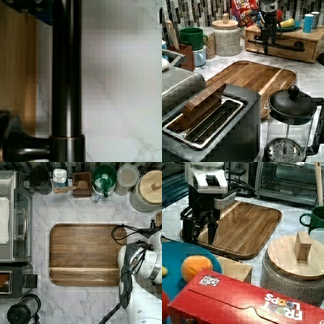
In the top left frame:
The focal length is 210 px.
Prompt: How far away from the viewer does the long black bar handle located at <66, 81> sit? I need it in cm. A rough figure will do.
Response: 14 cm

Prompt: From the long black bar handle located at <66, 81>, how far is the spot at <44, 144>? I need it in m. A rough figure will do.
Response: 0.05 m

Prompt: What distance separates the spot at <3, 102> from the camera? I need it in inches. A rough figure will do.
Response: 6 in

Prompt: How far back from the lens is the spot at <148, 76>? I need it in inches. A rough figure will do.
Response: 9 in

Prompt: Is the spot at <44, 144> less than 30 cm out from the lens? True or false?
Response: true

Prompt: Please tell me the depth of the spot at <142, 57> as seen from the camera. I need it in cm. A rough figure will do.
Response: 23 cm

